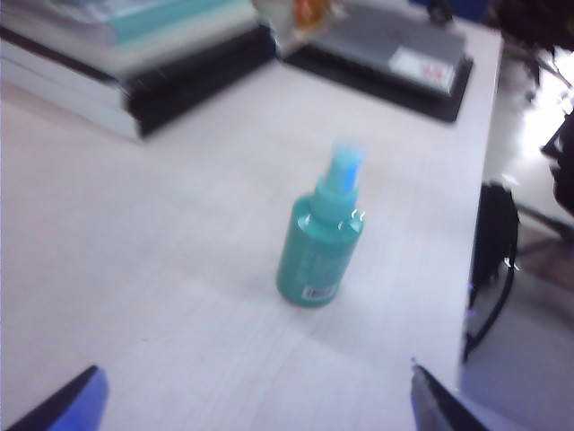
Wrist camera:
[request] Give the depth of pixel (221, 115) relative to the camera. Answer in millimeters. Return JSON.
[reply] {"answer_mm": 445}
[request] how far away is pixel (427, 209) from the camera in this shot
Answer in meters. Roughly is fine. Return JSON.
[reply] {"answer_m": 0.39}
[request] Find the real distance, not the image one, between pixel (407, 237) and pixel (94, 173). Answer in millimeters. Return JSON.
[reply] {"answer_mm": 269}
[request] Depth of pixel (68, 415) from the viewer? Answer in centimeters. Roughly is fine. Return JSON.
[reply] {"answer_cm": 8}
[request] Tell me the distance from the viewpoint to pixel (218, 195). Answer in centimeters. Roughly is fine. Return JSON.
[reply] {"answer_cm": 35}
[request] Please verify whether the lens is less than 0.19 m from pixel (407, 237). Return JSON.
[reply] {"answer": false}
